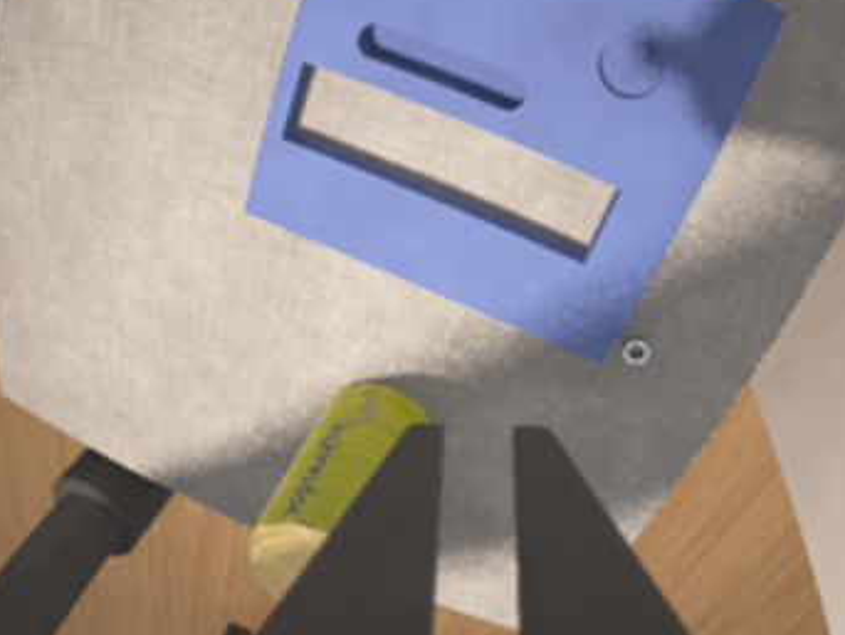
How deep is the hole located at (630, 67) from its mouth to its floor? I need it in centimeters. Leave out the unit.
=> 0.5
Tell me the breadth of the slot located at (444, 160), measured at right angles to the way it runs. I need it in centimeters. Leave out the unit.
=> 3.9
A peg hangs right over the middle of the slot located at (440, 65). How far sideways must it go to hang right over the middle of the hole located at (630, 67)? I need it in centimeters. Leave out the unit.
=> 8.1
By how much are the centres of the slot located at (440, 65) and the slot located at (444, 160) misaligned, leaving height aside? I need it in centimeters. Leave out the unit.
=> 4.2
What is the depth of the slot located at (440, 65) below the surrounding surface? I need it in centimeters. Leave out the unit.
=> 1.5
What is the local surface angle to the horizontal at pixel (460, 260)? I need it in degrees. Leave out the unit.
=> 0
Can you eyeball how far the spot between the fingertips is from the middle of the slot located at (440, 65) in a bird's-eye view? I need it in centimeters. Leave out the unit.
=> 6.6
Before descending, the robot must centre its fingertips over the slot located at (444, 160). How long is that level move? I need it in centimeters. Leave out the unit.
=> 4.4
